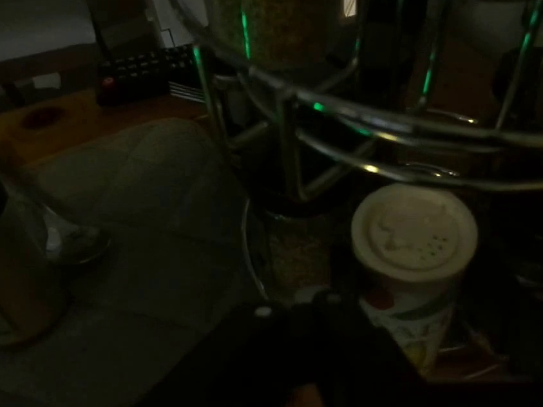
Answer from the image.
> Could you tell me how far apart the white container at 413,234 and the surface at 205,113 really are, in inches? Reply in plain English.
The estimated distance from the surface at 205,113 to the white container at 413,234 is 9.7 inches.
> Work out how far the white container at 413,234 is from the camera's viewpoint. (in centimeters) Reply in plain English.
The distance from the camera to the white container at 413,234 is 14.4 centimeters.
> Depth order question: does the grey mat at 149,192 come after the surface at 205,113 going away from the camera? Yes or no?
No
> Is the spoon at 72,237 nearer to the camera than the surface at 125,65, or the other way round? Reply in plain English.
Comparing the surface at 125,65 with the spoon at 72,237, the nearer to the camera is the spoon at 72,237.
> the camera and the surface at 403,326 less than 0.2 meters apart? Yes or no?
Yes
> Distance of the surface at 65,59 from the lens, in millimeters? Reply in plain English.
The camera is separated from the surface at 65,59 by 1317 millimeters.
